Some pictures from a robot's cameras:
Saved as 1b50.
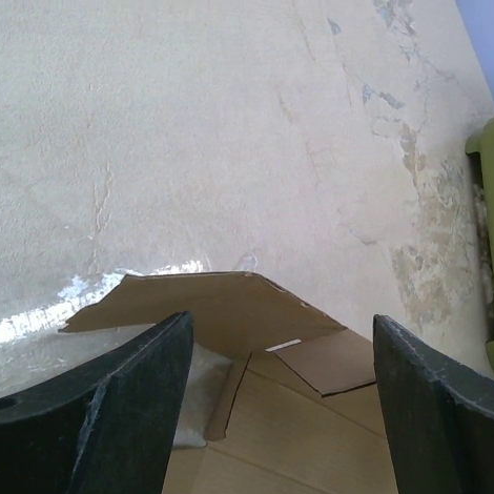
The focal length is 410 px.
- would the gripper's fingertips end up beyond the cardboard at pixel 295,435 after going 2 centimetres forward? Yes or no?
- yes
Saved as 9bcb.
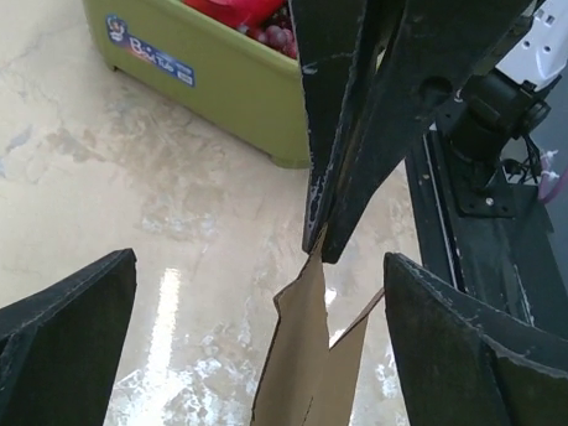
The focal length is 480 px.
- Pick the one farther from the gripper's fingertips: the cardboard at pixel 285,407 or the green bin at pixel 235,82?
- the green bin
